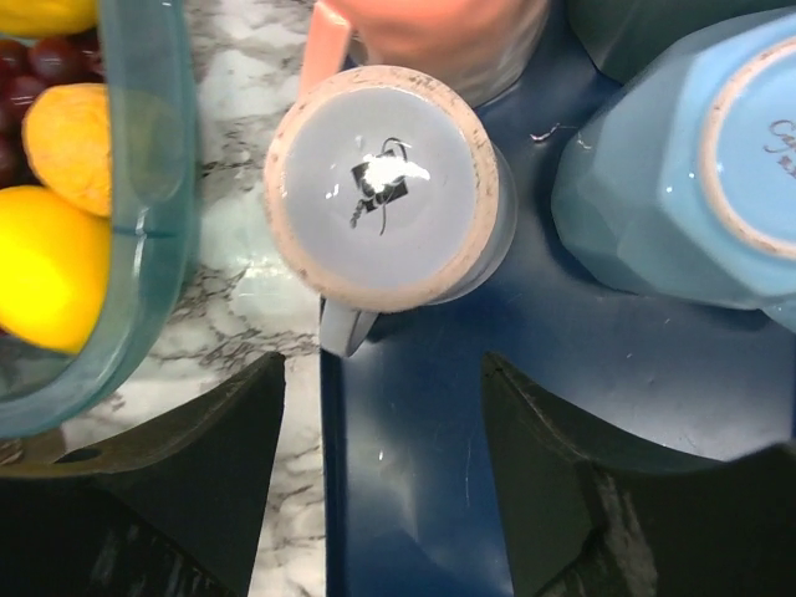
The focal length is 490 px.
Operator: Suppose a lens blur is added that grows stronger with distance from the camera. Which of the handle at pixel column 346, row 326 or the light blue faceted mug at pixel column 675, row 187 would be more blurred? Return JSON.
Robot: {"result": "the handle"}
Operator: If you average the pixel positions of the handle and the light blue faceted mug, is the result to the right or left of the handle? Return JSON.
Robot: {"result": "right"}
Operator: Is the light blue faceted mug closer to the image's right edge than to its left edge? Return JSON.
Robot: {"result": "yes"}
